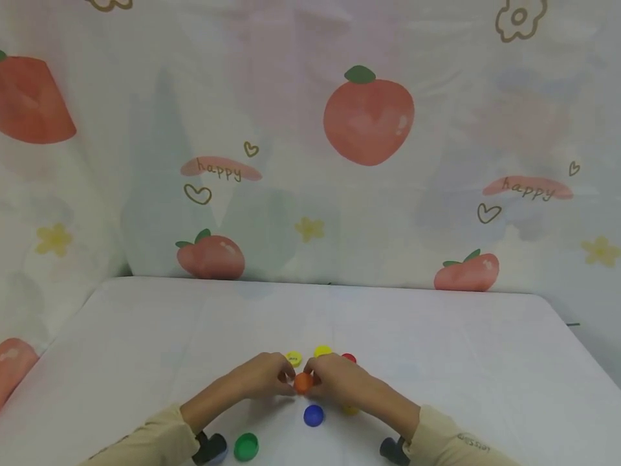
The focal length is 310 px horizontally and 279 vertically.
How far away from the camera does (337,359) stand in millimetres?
472

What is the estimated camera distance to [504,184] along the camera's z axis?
0.589 m

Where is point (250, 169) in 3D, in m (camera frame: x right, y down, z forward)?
(-0.111, -0.132, 0.598)

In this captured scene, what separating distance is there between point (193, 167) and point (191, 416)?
46.1 cm

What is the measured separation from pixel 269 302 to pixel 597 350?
2.357 feet

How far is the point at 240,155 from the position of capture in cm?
58.1

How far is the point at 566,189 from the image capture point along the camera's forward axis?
55.7 centimetres

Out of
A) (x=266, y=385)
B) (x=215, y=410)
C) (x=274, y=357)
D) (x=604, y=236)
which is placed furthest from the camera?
(x=604, y=236)

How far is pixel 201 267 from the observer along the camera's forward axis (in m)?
0.762

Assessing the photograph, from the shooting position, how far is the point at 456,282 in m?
0.714

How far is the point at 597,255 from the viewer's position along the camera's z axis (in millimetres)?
584

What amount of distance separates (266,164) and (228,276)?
34.8 centimetres

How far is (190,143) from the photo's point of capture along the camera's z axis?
0.589m

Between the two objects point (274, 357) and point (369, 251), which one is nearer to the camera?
point (274, 357)

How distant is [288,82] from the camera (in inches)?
19.18

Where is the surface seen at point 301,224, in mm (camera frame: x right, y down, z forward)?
(-18, -19, 652)

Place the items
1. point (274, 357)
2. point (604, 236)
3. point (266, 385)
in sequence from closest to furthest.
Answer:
point (266, 385) → point (274, 357) → point (604, 236)

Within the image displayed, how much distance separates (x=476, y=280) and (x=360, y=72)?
22.25 inches

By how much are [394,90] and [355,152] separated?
0.122 m

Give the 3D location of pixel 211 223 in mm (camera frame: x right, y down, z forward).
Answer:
(-216, -23, 701)

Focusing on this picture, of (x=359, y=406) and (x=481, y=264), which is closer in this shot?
(x=359, y=406)

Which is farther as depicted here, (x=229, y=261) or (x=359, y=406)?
(x=229, y=261)

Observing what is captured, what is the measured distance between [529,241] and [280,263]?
0.552 metres
